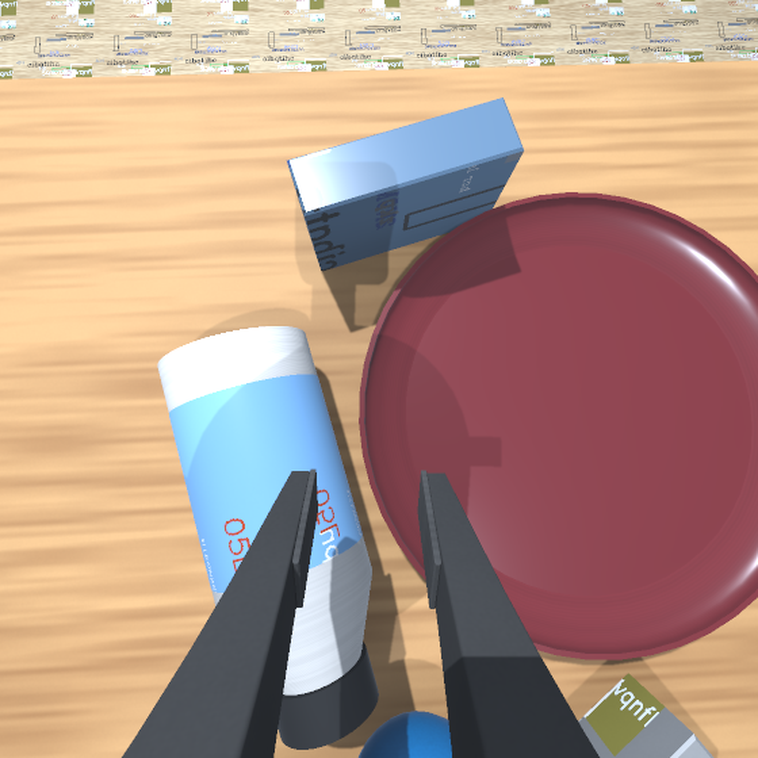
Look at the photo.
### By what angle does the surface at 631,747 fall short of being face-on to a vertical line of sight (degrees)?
90

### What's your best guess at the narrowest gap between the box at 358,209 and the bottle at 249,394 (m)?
0.029

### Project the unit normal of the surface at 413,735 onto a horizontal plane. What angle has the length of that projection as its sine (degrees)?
78

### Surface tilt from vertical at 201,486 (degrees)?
53

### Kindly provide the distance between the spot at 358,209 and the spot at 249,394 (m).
0.063

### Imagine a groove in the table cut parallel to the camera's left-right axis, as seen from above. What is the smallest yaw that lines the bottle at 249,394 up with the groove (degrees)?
73

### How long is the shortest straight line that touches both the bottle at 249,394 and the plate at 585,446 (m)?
0.008

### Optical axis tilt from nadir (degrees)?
7

